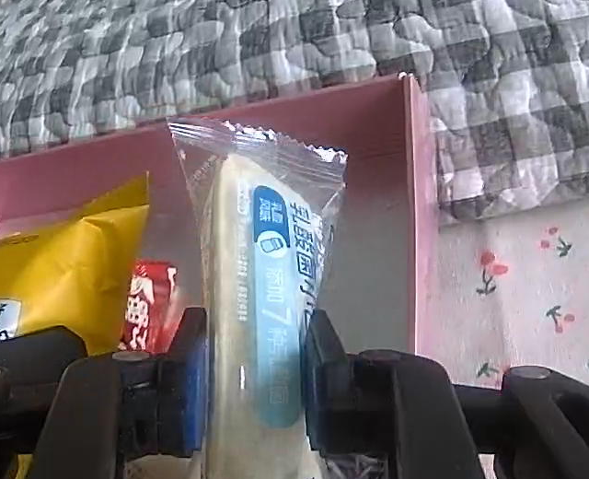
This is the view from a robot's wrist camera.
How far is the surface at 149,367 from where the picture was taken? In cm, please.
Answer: 10.2
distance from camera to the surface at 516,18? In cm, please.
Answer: 26.3
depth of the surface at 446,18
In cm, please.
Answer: 27.5
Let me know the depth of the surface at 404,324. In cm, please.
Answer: 24.3
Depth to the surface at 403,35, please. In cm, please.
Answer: 28.3
